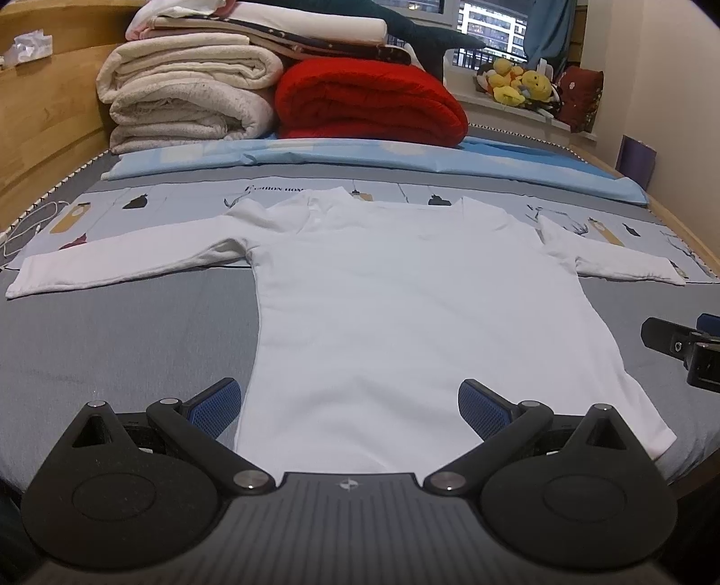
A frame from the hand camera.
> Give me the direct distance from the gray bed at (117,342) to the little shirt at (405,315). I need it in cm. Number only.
33.6
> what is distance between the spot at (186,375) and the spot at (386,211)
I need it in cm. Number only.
42.5
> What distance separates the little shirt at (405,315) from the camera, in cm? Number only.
37.9
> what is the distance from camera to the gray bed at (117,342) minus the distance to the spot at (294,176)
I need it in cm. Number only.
-37.5
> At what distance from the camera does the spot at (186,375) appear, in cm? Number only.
29.4
